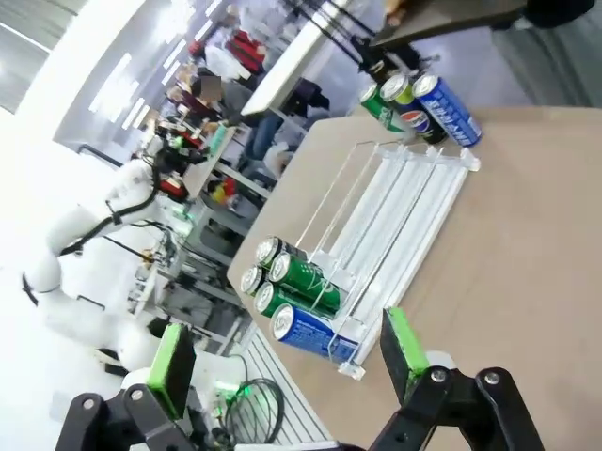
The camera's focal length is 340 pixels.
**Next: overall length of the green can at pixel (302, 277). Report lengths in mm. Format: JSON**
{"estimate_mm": 131}

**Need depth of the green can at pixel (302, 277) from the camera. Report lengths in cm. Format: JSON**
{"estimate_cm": 51.3}

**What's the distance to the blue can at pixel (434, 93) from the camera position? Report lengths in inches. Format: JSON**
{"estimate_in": 17.3}

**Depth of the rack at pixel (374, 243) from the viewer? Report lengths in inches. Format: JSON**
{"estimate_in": 22.9}

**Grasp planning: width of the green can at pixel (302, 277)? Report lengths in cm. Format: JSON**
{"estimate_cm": 5.4}

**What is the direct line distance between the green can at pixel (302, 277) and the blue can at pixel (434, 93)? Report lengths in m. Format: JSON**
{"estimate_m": 0.336}

